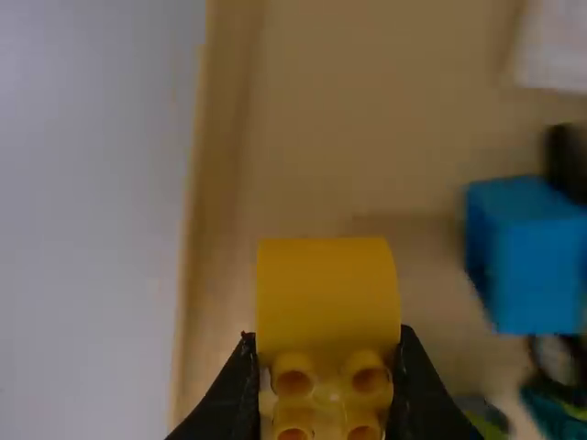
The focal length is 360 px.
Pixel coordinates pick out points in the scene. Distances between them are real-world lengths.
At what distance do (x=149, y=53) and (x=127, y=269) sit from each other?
2.83 inches

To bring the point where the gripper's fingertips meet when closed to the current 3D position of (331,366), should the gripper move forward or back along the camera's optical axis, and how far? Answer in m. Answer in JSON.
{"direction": "back", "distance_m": 0.018}

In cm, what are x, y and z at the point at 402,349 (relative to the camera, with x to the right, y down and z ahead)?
(2.1, 2.7, 7.5)

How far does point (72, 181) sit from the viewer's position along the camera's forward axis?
0.115 meters

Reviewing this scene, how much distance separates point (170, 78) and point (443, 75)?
0.080 metres

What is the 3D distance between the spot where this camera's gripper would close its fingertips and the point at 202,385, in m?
0.075

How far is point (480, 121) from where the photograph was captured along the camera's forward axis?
10.8 cm

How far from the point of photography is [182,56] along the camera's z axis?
10.2cm

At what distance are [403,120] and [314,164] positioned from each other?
30 millimetres

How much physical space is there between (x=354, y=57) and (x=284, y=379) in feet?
0.284

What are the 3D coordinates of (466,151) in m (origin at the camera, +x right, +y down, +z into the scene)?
(0.052, -0.023, 0.112)

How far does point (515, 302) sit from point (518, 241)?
17 mm

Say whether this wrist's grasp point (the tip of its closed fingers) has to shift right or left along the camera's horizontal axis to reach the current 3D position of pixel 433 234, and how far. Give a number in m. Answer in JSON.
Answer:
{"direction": "right", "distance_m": 0.044}

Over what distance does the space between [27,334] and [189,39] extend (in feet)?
0.413

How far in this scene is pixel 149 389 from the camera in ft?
0.486

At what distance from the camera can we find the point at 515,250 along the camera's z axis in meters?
0.090

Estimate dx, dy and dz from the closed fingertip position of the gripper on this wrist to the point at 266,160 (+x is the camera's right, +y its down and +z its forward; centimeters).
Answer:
(-1.1, -5.4, 1.8)

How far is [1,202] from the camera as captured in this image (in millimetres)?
118

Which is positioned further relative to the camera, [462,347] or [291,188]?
[462,347]

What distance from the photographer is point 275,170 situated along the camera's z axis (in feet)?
0.373

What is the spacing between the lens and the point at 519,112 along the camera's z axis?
10.7 centimetres

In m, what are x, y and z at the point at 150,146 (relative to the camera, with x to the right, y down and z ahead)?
(-0.047, -0.024, 0.110)

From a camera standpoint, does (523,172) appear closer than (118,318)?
Yes

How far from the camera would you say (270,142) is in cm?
11.1
